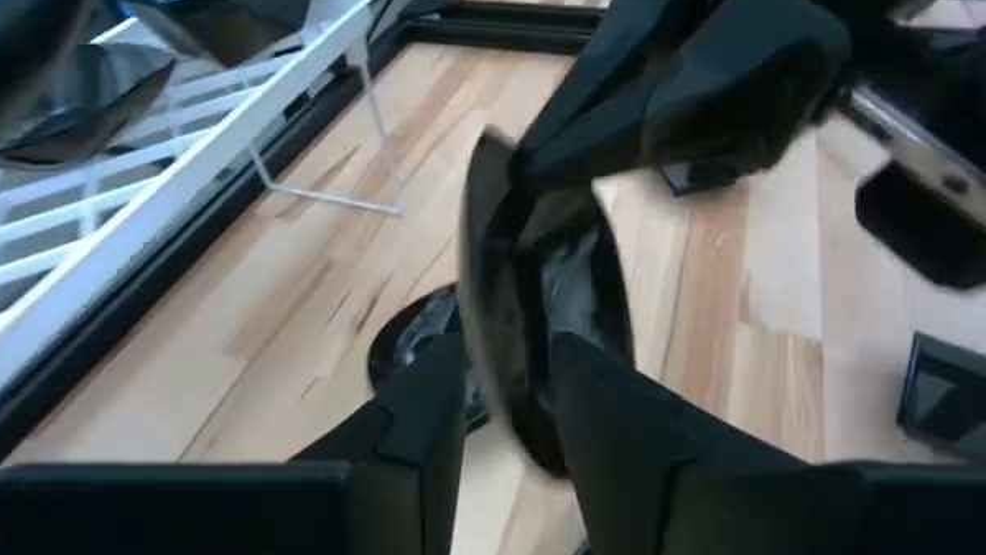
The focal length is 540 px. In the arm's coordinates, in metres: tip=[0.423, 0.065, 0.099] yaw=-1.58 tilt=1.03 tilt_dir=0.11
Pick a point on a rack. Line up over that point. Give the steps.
Rack: at (40, 234)
Where the gripper would land: (558, 537)
Gap right in the image ~ -0.175 m
Gap up in the image ~ 0.079 m
Image right, in the arm's axes = (cos(yaw), sin(yaw)) = (cos(-1.58), sin(-1.58)) = (-0.009, -1.000)
Image up, in the arm's axes = (-sin(yaw), cos(yaw)) = (1.000, -0.009)
Move = gap right * image right + gap up * image up = -0.175 * (-0.009, -1.000) + 0.079 * (1.000, -0.009) = (0.081, 0.174) m
Target = tip + move = (0.423, 0.065) + (0.081, 0.174) = (0.504, 0.239) m
Length of the move = sqrt(0.081**2 + 0.174**2) = 0.192 m
Lined up before moving (within 0.02 m)? 0.192 >= 0.02, so no
